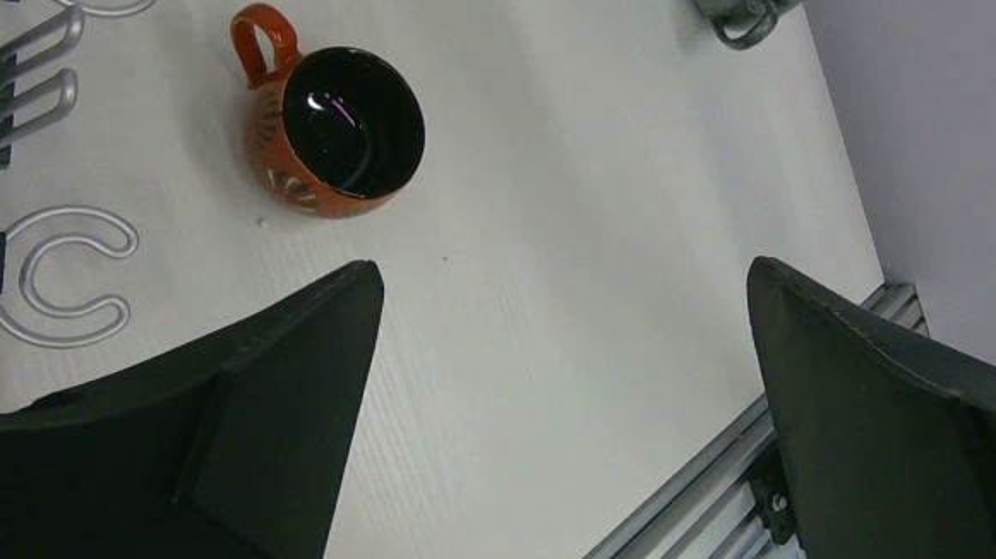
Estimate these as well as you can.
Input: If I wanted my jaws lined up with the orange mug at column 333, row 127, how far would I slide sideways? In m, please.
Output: left: 0.120 m
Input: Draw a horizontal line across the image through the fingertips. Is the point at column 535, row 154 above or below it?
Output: above
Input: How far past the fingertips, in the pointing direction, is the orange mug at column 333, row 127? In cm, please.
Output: 16.7 cm
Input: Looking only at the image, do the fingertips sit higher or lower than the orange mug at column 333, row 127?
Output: lower
